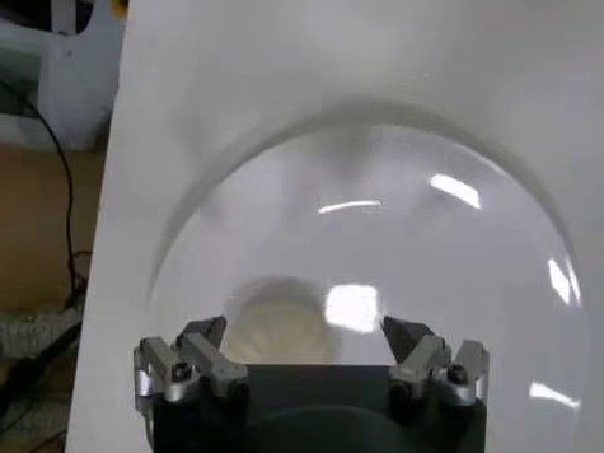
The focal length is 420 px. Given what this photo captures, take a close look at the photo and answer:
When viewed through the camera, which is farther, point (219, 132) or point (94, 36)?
point (94, 36)

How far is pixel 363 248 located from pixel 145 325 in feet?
0.546

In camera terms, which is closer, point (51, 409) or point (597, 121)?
point (597, 121)

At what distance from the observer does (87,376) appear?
0.307 metres

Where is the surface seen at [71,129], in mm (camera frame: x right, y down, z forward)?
(-456, -192, 802)

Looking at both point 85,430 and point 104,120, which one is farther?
point 104,120

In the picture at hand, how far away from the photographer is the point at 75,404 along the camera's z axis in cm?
30.7

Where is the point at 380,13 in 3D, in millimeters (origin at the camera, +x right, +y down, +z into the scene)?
(59, -159, 312)

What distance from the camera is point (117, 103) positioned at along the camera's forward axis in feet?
0.991

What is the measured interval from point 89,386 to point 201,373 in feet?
0.695

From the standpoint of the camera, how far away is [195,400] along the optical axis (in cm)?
13.9

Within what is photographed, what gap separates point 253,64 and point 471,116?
169 millimetres

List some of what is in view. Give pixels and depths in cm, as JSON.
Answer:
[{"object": "baozi", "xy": [275, 326], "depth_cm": 28.1}, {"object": "plate", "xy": [485, 183], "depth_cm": 30.1}]

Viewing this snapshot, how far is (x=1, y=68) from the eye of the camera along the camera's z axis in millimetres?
773

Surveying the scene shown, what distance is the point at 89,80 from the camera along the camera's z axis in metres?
0.779

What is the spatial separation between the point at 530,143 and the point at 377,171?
0.126 m

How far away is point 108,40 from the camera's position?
2.526 feet

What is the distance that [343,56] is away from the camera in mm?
312
